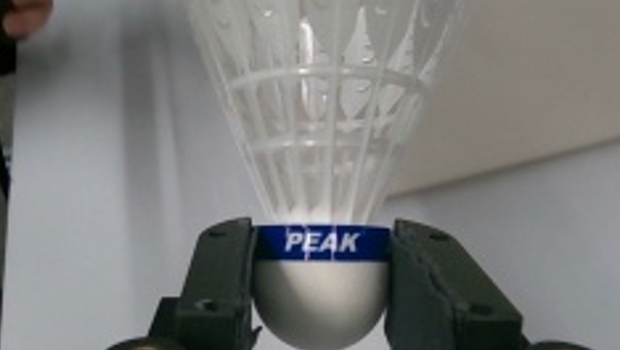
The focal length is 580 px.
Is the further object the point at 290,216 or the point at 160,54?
the point at 160,54

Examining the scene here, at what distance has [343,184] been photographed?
3.77 inches

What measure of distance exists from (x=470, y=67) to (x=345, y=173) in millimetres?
141

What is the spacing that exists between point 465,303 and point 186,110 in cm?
29.8

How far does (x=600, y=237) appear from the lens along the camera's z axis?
0.269 metres

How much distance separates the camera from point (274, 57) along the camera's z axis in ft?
0.298

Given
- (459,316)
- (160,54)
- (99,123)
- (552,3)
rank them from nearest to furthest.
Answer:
(459,316), (552,3), (99,123), (160,54)

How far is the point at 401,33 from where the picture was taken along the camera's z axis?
3.62 inches

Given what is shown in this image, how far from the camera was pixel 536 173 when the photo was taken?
0.294m

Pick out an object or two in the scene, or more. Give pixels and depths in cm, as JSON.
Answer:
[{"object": "white feather shuttlecock", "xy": [319, 104], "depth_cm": 9.2}]

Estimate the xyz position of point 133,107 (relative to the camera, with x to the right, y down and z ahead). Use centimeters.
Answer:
(-11.0, -4.2, 35.6)

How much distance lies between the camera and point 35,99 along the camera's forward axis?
1.223 feet

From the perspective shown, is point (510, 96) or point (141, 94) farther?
point (141, 94)

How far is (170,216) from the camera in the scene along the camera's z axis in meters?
0.304

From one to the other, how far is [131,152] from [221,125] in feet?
0.182

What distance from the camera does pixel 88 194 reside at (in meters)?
0.320

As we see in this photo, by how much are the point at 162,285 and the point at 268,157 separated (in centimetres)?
20.1

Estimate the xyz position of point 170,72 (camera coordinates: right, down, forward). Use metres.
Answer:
(-0.090, -0.065, 0.372)
